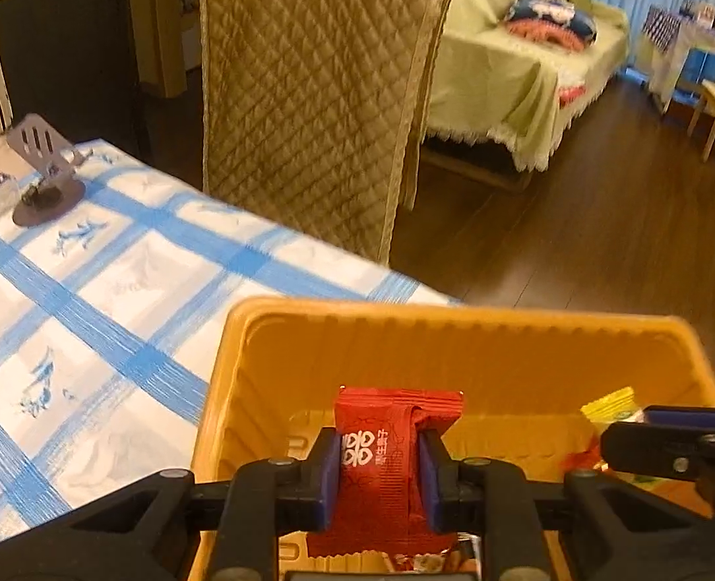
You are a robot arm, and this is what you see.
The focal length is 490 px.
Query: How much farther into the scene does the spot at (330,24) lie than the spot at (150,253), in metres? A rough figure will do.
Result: Along the optical axis, the spot at (330,24) is offset behind the spot at (150,253) by 0.29 m.
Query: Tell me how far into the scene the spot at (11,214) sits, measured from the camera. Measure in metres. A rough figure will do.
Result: The spot at (11,214) is at a depth of 0.42 m.
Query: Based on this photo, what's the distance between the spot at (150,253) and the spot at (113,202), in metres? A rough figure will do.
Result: The spot at (150,253) and the spot at (113,202) sit about 0.10 m from each other.
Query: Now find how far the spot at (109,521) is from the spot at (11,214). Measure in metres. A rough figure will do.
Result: Straight-line distance, the spot at (11,214) to the spot at (109,521): 0.49 m.
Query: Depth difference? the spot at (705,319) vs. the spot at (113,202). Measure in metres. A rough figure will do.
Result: The distance from the camera to the spot at (705,319) exceeds that to the spot at (113,202) by 1.01 m.
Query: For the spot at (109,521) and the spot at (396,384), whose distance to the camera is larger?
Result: From the camera's viewpoint, the farther of the spot at (109,521) and the spot at (396,384) is the spot at (396,384).
